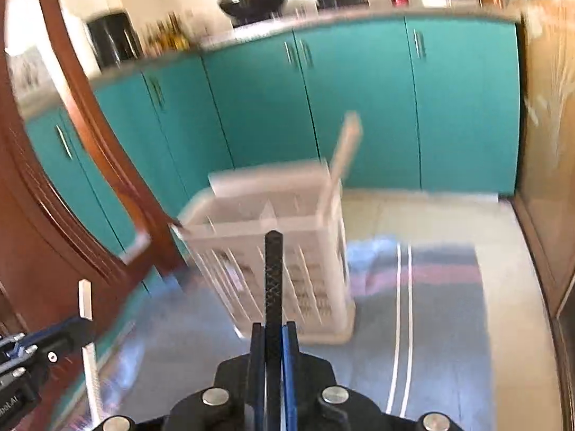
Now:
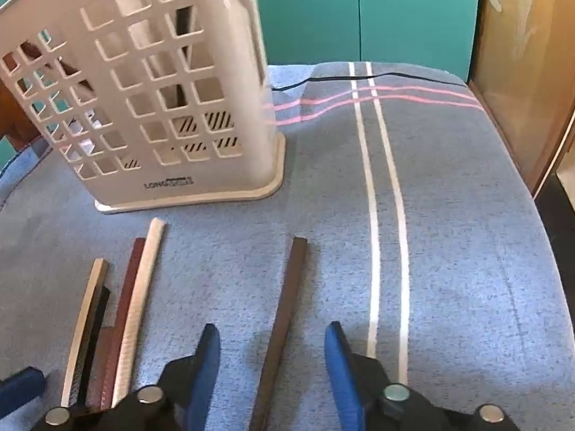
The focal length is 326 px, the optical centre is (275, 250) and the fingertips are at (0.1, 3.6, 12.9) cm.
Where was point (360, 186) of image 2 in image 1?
[393, 341]
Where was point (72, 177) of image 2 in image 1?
[218, 310]
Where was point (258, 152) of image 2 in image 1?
[341, 320]
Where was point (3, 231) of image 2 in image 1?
[163, 336]
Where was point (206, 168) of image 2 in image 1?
[311, 325]
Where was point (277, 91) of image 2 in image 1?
[353, 272]
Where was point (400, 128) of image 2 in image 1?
[420, 303]
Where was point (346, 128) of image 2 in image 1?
[390, 301]
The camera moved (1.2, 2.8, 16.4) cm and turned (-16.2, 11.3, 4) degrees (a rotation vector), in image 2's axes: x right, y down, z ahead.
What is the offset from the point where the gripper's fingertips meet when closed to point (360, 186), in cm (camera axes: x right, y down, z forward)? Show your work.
In image 1: (393, 341)
Lens distortion: too large to triangulate
Estimated depth: about 16.8 cm
Right of the camera: about 4.5 cm
Down from the camera: about -3.4 cm
From the fingertips = (right, down, depth) - fingertips = (4.5, -3.4, 16.8) - (0.1, 3.6, 12.9) = (4.4, -7.0, 3.9) cm
Is that point where the fingertips would close? no
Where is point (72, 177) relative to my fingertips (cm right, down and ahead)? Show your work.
In image 1: (218, 310)
Lens distortion: too large to triangulate
Estimated depth: about 22.8 cm
Right of the camera: about -16.9 cm
Down from the camera: about -6.0 cm
From the fingertips = (right, down, depth) - fingertips = (-16.9, -6.0, 22.8) - (0.1, 3.6, 12.9) = (-17.0, -9.6, 9.9) cm
Is that point where the fingertips would close? no
